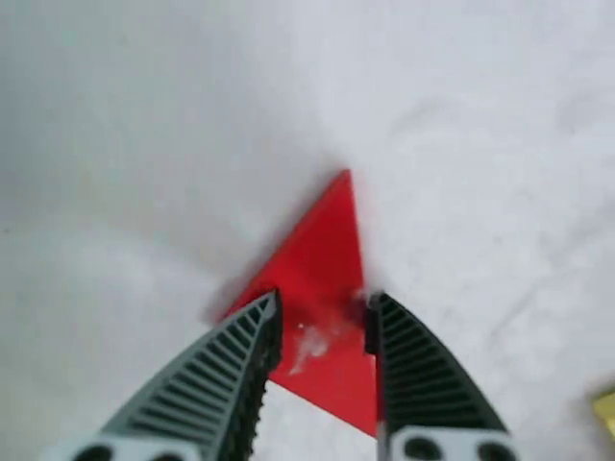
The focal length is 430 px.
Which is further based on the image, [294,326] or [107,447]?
[294,326]

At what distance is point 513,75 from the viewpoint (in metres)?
0.085

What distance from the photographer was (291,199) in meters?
0.099

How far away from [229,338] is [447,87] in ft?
0.235

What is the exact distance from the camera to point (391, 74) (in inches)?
3.33

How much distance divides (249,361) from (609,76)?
94 mm

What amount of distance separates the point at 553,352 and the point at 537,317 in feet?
0.056

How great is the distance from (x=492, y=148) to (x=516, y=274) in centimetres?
3.7

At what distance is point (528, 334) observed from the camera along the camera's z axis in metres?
0.124

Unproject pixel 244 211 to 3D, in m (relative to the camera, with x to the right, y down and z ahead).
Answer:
(-0.015, -0.005, 0.101)

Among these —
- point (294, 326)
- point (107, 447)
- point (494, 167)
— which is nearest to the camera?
point (107, 447)

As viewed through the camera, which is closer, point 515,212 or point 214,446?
point 214,446

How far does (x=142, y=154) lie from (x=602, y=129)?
9.7cm

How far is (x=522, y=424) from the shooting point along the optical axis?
0.148 metres

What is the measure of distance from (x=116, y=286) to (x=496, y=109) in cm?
10.0

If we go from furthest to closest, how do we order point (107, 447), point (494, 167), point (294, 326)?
point (294, 326) → point (494, 167) → point (107, 447)

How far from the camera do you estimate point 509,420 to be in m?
0.146

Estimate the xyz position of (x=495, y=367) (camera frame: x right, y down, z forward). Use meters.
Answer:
(0.057, 0.041, 0.132)

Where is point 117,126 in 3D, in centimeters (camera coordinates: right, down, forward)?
(-3.9, -2.2, 9.0)

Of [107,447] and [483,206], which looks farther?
[483,206]

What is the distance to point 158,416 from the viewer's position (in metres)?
0.082

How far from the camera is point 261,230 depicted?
4.08 inches

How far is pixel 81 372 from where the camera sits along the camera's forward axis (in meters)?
0.133
